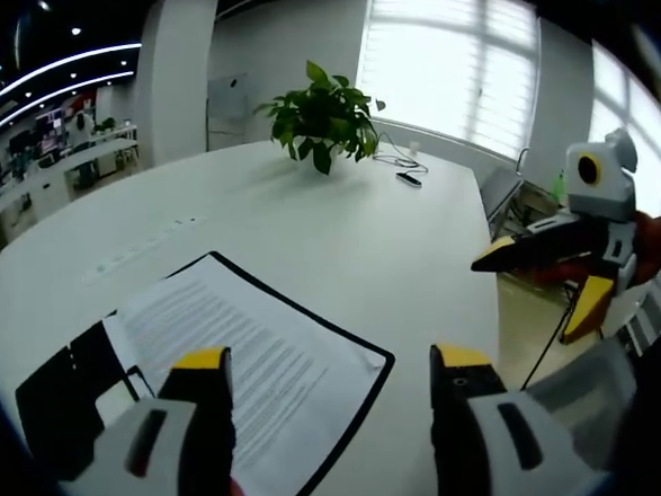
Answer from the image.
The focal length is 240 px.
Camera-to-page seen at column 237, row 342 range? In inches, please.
9.0
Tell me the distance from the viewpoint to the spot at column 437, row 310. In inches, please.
12.3
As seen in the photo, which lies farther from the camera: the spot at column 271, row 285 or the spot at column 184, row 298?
spot at column 271, row 285
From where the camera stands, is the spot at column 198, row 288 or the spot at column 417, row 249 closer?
spot at column 198, row 288
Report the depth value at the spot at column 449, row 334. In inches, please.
10.9
